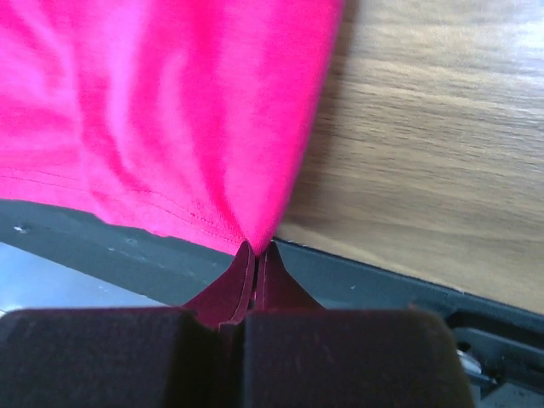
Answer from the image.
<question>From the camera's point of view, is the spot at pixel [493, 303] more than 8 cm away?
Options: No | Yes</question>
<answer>Yes</answer>
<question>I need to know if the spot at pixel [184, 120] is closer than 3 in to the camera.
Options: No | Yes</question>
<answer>No</answer>
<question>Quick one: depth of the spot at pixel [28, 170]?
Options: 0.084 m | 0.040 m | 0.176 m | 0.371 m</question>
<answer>0.176 m</answer>
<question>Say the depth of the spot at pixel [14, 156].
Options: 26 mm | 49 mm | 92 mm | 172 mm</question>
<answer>172 mm</answer>
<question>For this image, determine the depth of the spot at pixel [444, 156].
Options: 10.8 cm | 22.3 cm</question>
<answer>10.8 cm</answer>
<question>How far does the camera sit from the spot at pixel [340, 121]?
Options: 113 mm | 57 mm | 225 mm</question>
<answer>113 mm</answer>
